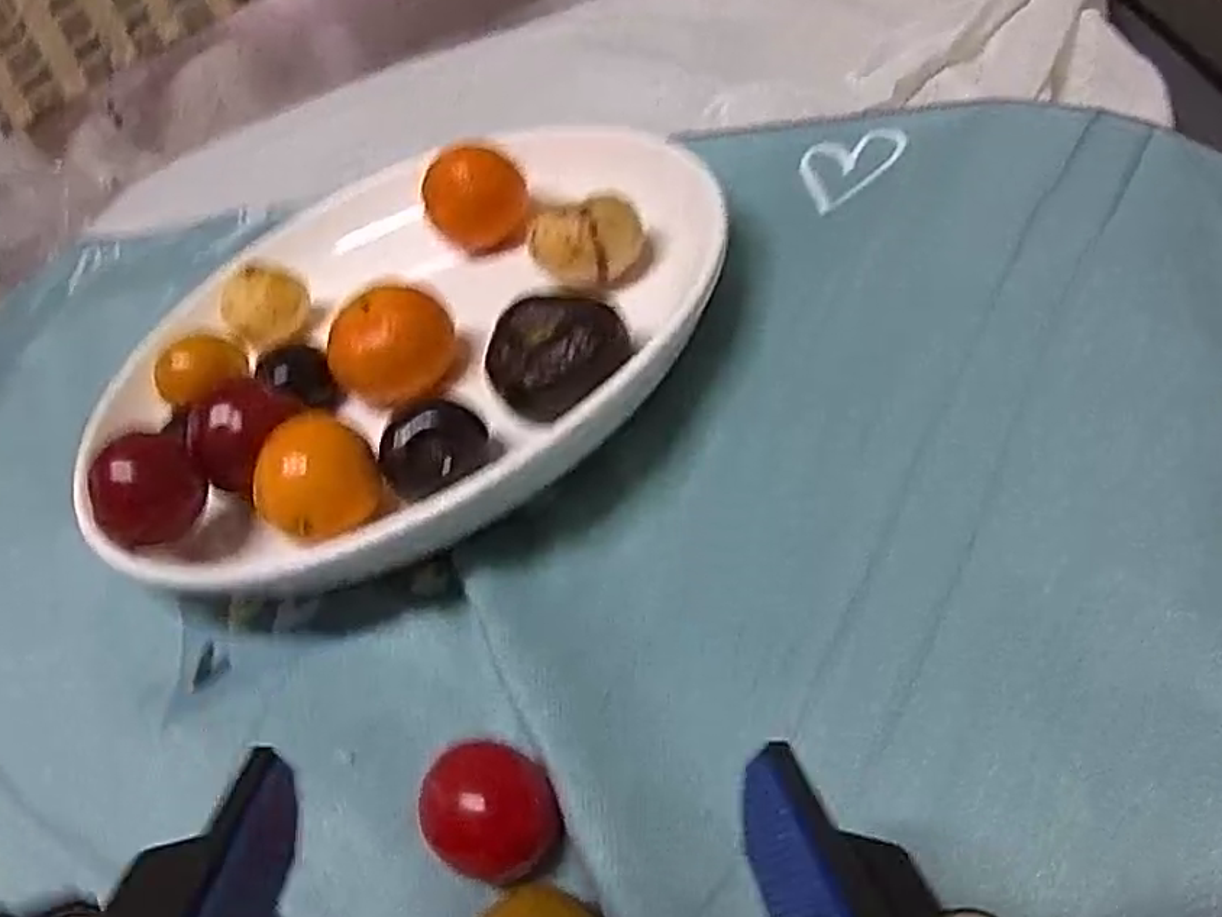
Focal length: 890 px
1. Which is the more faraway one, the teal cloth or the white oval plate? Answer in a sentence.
When the teal cloth and the white oval plate are compared by camera distance, the farther is the white oval plate.
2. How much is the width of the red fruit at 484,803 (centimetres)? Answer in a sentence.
The width of the red fruit at 484,803 is 3.0 cm.
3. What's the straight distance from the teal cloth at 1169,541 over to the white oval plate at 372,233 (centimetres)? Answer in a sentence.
As the crow flies, the teal cloth at 1169,541 to the white oval plate at 372,233 is 35.5 cm.
